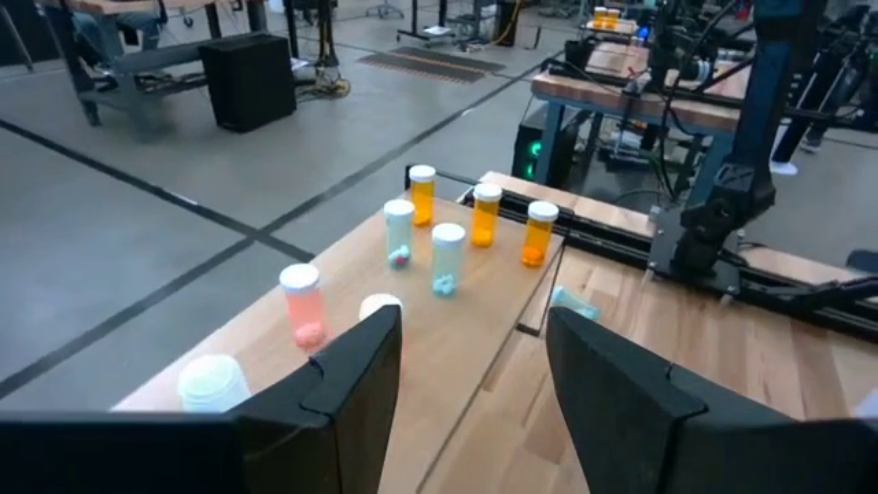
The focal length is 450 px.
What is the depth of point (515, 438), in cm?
43.9
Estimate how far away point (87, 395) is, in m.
1.38
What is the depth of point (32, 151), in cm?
275.4
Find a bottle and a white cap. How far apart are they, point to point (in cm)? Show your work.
Bottle: at (541, 210), depth ≈ 40.3 cm
White cap: at (299, 275), depth ≈ 30.5 cm
Difference across the image ≈ 19.5 cm
Depth difference = 40.3 - 30.5 = 9.8 cm
Distance = √(difference across the image² + depth difference²) = √(19.5² + 9.8²) = 21.8 cm
